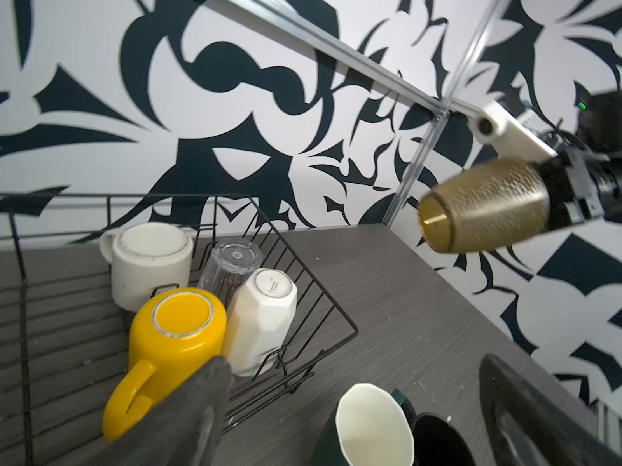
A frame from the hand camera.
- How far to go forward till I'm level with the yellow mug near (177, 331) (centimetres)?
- Approximately 10.3 centimetres
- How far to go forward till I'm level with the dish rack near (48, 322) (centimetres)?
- Approximately 15.9 centimetres
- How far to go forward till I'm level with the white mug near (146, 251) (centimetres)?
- Approximately 19.9 centimetres
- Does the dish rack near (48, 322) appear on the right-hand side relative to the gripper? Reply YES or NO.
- NO
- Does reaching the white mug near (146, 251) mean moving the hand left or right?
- Left
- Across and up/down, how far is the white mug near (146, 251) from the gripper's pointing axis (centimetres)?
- Left by 24.1 centimetres, then down by 7.8 centimetres
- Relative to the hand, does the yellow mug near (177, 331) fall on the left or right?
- Left
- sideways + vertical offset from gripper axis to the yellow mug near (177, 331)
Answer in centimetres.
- Left by 15.3 centimetres, then down by 9.5 centimetres
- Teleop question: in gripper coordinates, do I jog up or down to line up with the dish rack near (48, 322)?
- Down
